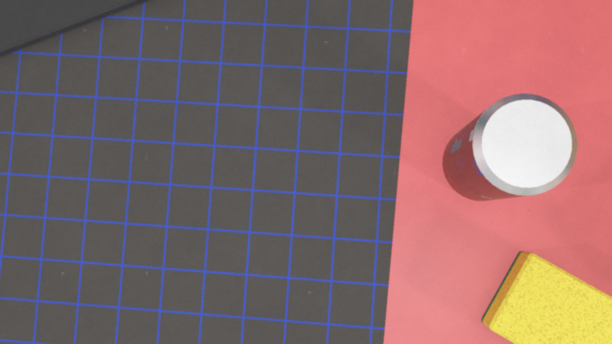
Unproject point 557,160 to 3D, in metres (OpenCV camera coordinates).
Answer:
(0.128, -0.006, 0.354)

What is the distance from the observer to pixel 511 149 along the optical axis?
0.356m

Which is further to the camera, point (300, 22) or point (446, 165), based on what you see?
point (300, 22)

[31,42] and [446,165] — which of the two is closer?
[446,165]

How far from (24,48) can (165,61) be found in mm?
107

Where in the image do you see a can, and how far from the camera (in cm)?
[511, 150], 35.6 cm

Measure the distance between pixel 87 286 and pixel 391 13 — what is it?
0.294 metres

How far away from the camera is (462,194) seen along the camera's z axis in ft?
1.561

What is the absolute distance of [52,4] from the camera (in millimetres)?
506

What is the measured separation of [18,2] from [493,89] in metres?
0.348

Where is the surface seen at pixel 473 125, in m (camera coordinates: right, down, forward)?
(0.090, -0.025, 0.377)

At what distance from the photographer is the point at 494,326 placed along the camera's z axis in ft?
1.476

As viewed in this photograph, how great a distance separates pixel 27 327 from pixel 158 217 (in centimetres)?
12.4

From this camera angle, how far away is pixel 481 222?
1.597 feet

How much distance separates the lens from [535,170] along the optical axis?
13.97 inches

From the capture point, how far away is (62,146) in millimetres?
511

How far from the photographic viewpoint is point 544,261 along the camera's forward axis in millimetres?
451

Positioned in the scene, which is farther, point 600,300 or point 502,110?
point 600,300
